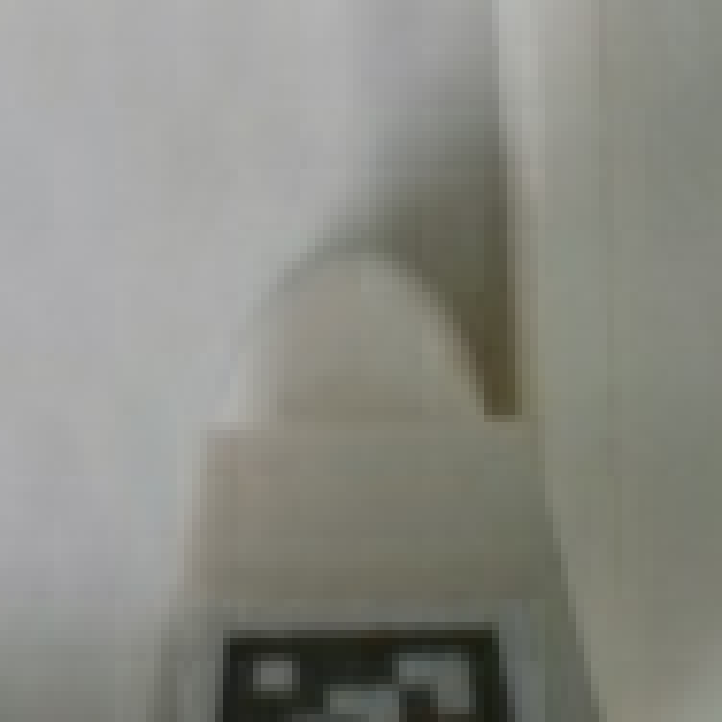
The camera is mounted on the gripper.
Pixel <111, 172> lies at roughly 14 centimetres from the camera.
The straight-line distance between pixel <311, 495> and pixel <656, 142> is 4 centimetres.
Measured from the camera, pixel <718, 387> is 12 centimetres away.
